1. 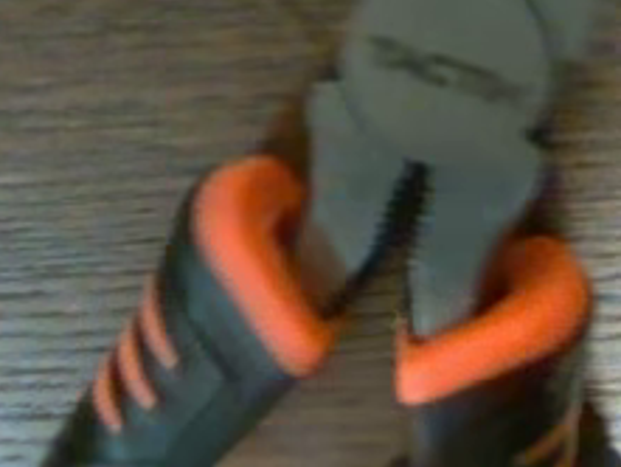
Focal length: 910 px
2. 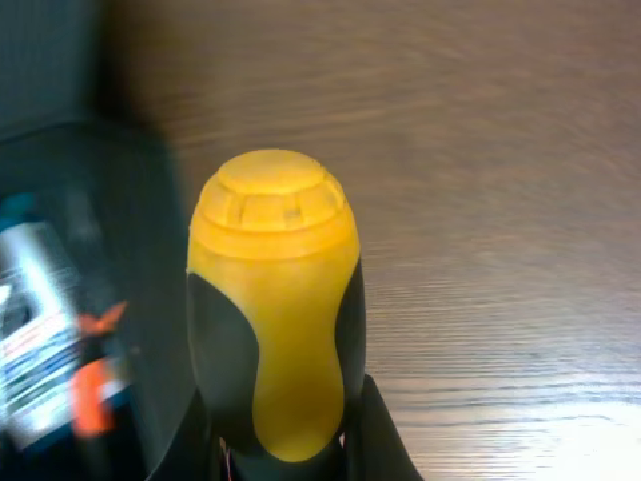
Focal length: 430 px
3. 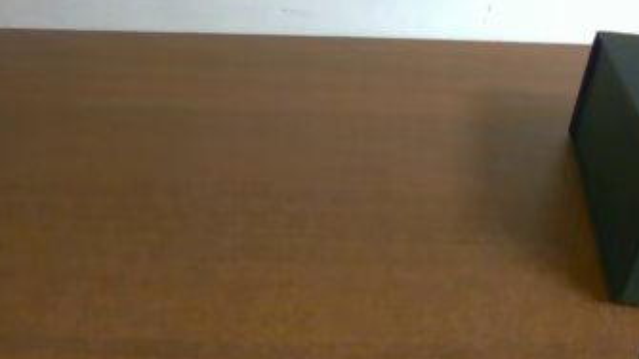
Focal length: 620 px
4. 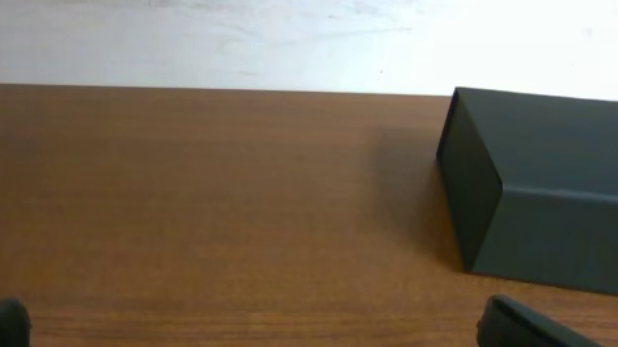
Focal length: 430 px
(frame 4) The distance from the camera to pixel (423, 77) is 0.627m.
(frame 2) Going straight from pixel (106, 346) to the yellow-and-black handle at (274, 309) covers 0.230m.
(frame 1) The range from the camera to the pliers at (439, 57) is 0.073m.
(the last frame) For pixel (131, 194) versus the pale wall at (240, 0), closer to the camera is pixel (131, 194).
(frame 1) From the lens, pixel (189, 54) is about 0.087m away.
